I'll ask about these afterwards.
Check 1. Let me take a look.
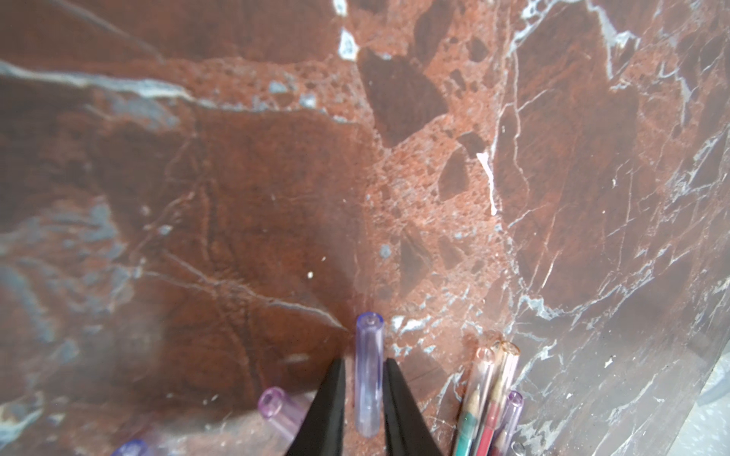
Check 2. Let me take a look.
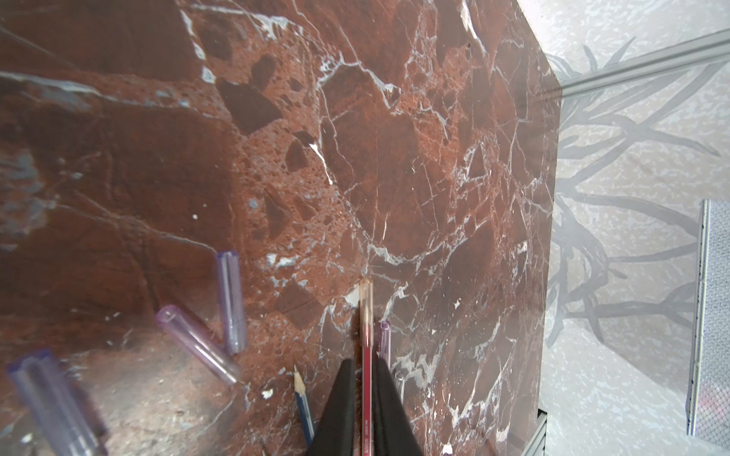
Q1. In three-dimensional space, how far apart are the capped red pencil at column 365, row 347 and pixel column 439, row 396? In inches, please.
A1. Around 5.7 in.

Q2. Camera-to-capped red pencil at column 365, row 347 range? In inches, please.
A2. 7.5 in from the camera.

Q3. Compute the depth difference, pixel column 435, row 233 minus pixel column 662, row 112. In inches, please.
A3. My estimate is -9.8 in.

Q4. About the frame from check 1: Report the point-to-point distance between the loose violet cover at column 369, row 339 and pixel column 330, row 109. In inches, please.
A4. The distance is about 2.9 in.

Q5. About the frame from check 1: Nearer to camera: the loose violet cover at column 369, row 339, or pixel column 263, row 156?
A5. That would be pixel column 263, row 156.

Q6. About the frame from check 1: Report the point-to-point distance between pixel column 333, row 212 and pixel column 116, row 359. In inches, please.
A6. 2.6 in

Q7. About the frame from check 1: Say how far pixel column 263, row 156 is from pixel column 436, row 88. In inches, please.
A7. ~2.3 in

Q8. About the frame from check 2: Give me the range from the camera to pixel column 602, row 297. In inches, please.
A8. Estimated at 21.7 in.

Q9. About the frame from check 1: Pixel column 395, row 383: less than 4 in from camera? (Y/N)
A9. Y

